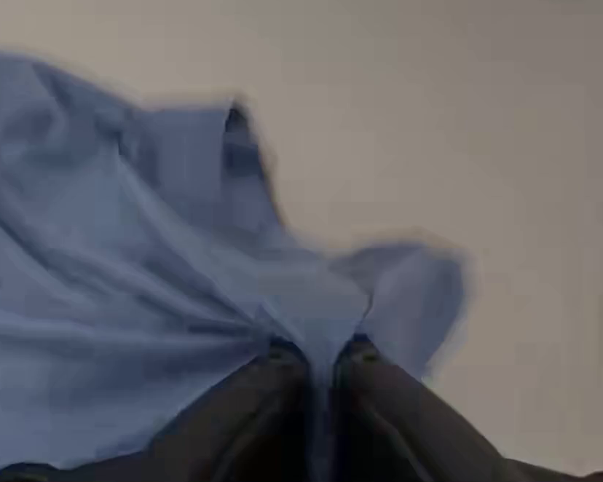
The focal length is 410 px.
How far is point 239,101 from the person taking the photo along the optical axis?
0.308m

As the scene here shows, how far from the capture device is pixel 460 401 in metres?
0.246

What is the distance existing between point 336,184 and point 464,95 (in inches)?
5.77

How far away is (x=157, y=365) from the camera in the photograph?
22.2 cm

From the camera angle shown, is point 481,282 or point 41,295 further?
point 481,282

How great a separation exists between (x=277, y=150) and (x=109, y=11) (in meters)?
0.234

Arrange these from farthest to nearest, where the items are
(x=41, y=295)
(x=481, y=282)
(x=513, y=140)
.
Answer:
(x=513, y=140), (x=481, y=282), (x=41, y=295)

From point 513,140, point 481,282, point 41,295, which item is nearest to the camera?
point 41,295

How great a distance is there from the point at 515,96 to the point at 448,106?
0.074 m

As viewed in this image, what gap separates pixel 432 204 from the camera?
288 mm

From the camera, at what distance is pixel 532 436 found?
9.35 inches

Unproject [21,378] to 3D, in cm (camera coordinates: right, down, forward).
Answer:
(-17.1, 9.3, 21.4)

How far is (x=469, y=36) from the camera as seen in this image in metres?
0.347

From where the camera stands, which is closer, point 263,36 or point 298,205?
point 298,205

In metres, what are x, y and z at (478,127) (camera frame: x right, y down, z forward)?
(0.147, -0.090, 0.312)

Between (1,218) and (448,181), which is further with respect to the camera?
(448,181)

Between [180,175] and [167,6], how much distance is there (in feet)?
0.675

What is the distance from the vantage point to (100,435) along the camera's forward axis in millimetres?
209

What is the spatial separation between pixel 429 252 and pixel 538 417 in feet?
0.468

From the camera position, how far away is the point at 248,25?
1.095 feet

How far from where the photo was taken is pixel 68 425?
210 mm

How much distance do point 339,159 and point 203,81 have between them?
129 millimetres

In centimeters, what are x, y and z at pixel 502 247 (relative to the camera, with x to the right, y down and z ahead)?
(14.5, 0.9, 28.0)
